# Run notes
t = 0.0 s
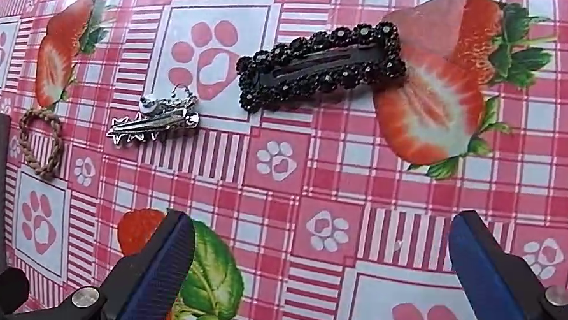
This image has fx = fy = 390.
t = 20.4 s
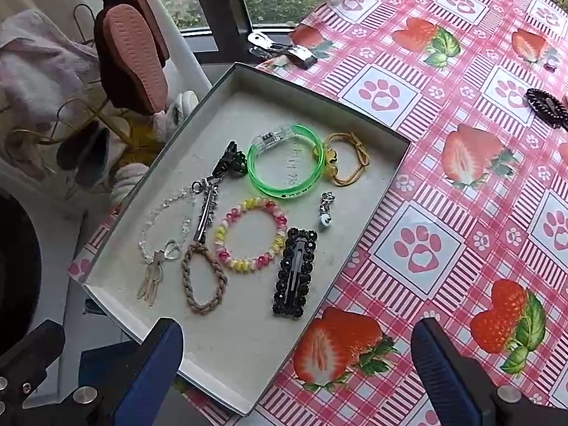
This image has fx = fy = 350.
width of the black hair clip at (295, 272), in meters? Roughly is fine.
0.03 metres.
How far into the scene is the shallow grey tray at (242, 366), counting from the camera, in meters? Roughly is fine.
0.30 metres.
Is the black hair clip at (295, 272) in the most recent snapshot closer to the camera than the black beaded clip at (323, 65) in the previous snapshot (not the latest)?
Nope.
